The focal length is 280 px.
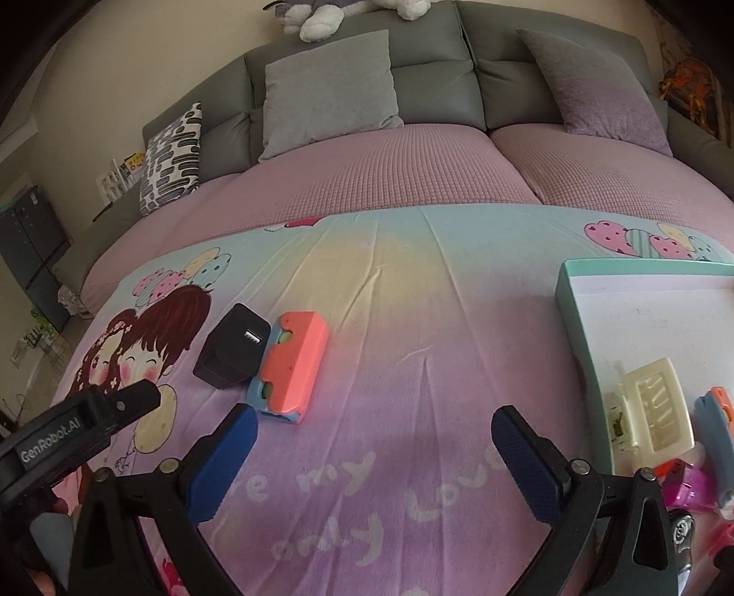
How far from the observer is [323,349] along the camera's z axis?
0.175 metres

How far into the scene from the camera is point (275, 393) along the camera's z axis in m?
0.147

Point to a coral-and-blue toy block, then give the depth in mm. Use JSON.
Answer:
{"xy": [291, 368], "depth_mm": 155}

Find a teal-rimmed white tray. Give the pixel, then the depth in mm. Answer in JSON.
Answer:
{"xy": [568, 294], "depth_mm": 131}

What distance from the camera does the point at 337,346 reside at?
0.591 ft

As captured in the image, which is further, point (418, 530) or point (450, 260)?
point (450, 260)

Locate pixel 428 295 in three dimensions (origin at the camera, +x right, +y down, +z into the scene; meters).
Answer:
(0.038, -0.020, 0.189)

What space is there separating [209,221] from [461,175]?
0.455 m

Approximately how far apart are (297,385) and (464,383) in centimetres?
9.1

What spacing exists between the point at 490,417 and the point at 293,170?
54.6 cm

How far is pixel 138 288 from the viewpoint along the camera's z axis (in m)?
0.327

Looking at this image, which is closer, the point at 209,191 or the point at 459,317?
the point at 459,317

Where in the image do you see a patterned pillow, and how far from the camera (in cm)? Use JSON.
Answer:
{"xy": [172, 158], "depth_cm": 69.8}

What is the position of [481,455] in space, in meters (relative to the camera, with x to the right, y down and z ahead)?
(0.052, 0.063, 0.117)

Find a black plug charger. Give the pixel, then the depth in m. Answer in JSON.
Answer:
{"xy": [232, 348], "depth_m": 0.151}

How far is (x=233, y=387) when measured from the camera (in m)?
0.177

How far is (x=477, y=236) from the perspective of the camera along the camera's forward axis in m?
0.217

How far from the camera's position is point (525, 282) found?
0.175 meters

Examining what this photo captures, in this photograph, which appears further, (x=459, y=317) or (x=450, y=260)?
(x=450, y=260)

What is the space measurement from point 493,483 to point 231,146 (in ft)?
3.750

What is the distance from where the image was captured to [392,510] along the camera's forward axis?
11.1 cm
